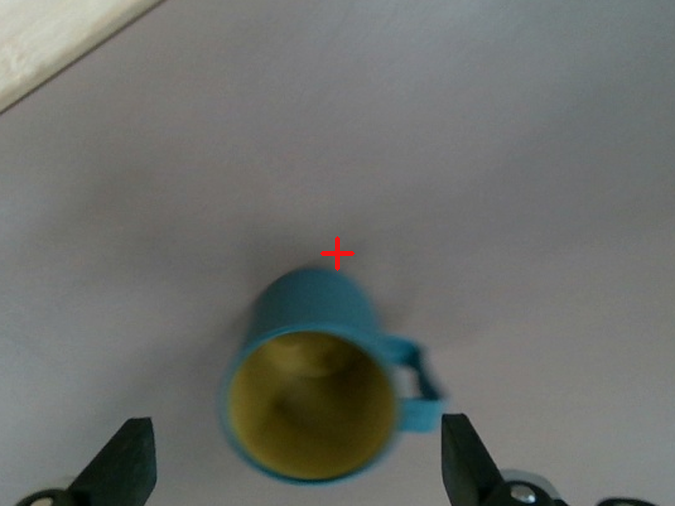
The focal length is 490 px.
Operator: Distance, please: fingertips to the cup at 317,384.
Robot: 13.2 cm
